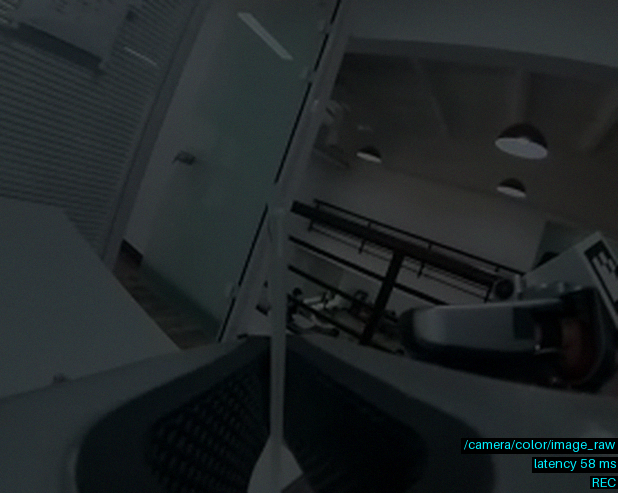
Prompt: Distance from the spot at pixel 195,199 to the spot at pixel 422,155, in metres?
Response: 4.75 metres

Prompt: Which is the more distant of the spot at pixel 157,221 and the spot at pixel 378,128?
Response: The spot at pixel 378,128

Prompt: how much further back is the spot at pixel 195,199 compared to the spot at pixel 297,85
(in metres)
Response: 0.37 metres

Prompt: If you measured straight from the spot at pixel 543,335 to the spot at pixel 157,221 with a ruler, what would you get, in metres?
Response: 2.58 metres

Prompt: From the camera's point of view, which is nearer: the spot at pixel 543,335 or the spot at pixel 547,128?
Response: The spot at pixel 543,335

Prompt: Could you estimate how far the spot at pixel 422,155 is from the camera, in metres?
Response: 5.79 metres

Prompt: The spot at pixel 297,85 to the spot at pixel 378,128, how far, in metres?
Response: 4.46 metres

